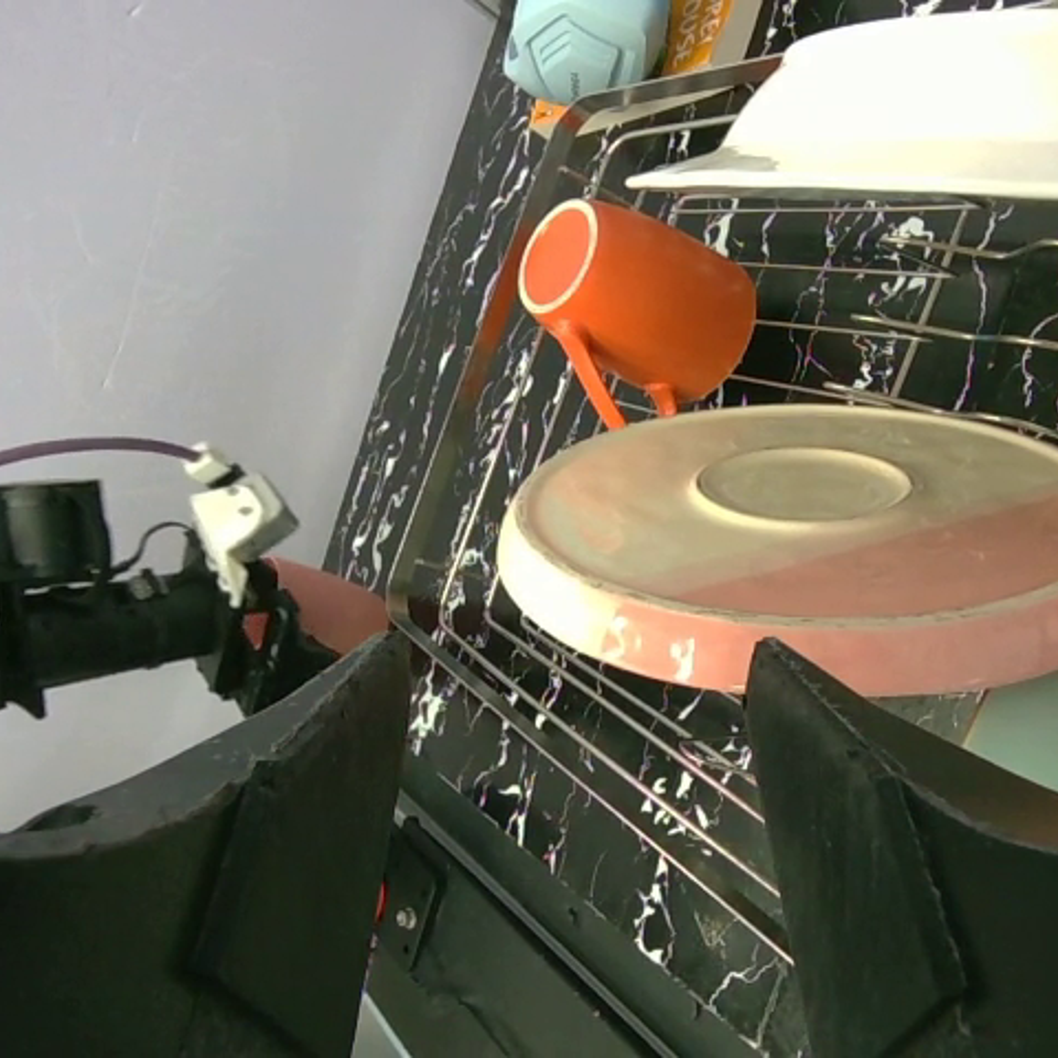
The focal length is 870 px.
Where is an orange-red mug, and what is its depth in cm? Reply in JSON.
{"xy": [638, 298], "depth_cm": 40.4}
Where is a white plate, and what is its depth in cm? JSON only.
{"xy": [926, 552], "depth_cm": 23.6}
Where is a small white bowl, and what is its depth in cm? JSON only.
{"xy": [1039, 100], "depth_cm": 20.1}
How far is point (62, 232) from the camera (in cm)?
70.8
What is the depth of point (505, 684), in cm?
57.8
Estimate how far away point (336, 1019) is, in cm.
10.3
